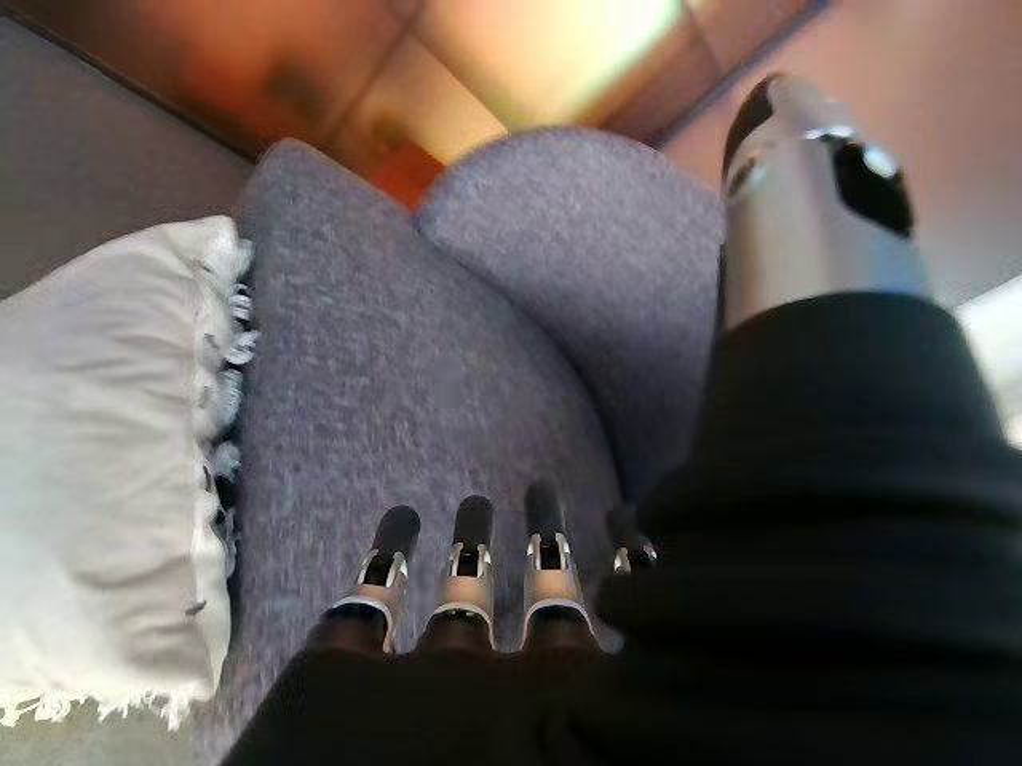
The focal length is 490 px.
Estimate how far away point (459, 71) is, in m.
1.007
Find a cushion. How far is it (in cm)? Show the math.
Position in the image: (118, 394)
Edges: (125, 236), (125, 709)
Size in pixels = 709 - 236 = 473 px
True size: about 35.1 cm
Distance from the camera = focal length * true size / size in pixels = 490 * 35.1 / 473 = 36.4 cm
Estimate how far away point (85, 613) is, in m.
0.279
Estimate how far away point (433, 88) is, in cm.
102.3
